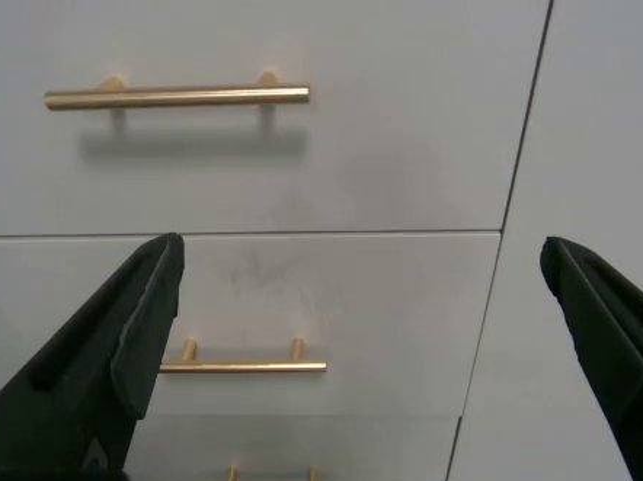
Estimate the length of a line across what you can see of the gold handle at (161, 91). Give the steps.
True span ≈ 15.1 cm
Edges: (44, 95), (308, 87)
Span in pixels = √((308 − 44)² + (95 − 87)²) = 264 px
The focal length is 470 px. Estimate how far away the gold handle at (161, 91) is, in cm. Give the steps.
Distance from the camera = focal length × true span / span in pixels = 470 × 15.1 / 264 = 26.9 cm
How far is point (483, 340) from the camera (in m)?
0.453
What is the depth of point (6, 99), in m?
0.288
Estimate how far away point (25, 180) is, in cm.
32.5
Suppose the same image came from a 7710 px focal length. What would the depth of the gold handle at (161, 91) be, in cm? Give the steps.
Distance from the camera = focal length × true span / span in pixels = 7710 × 15.1 / 264 = 441.0 cm
